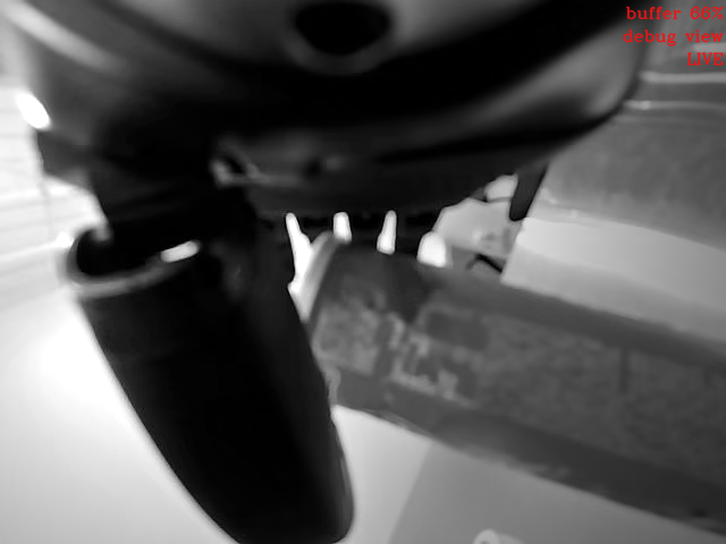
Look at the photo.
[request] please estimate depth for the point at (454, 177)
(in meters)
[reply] 0.061 metres
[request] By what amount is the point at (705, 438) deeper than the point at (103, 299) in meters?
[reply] 0.034 metres
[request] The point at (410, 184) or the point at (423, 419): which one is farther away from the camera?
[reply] The point at (423, 419)
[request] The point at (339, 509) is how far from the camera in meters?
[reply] 0.075 metres
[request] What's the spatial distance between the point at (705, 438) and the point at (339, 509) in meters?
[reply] 0.095 metres
